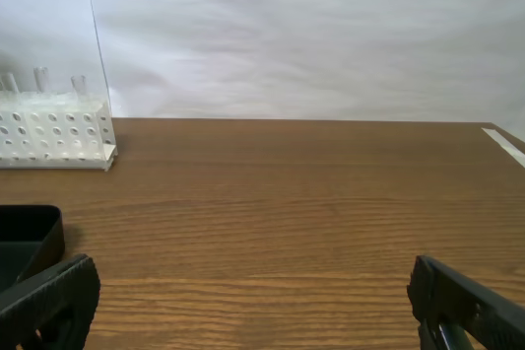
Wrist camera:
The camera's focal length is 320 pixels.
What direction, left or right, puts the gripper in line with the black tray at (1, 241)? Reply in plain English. Relative to my fingers, the black tray at (1, 241) is on my left.
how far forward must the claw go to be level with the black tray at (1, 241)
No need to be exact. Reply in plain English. Projected onto the approach axis, the distance from the fingertips to the black tray at (1, 241) comes to 6 in.
